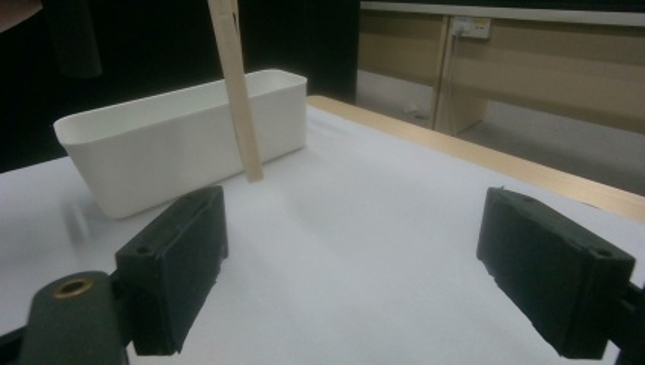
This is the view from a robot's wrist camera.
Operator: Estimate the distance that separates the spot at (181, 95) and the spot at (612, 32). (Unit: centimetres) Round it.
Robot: 151
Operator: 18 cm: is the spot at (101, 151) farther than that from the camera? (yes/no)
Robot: Yes.
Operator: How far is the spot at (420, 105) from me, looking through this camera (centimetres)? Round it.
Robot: 247
